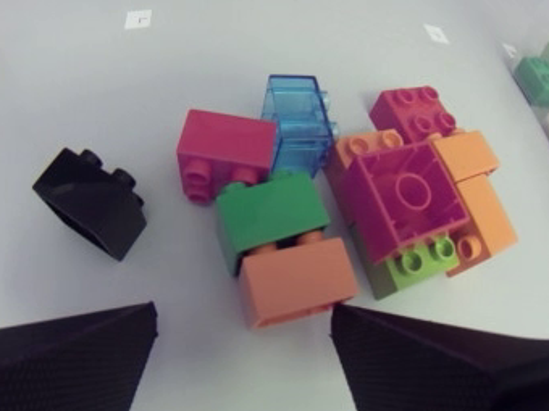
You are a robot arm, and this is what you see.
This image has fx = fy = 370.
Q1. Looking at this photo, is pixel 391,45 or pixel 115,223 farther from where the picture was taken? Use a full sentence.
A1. Between pixel 391,45 and pixel 115,223, the greater distance from the camera belongs to pixel 391,45.

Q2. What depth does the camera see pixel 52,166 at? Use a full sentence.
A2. In this image, the depth of pixel 52,166 is roughly 10.7 centimeters.

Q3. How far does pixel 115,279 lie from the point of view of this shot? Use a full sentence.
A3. The picture puts pixel 115,279 at a depth of 12.6 centimeters.

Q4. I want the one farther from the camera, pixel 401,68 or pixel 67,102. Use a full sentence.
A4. Seen from the camera, of pixel 401,68 and pixel 67,102 the further one is pixel 401,68.

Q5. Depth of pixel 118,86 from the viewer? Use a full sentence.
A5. The range from the camera to pixel 118,86 is 16.4 centimeters.

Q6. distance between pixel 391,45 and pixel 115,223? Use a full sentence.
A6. The real-world distance between pixel 391,45 and pixel 115,223 is approximately 19.0 centimeters.

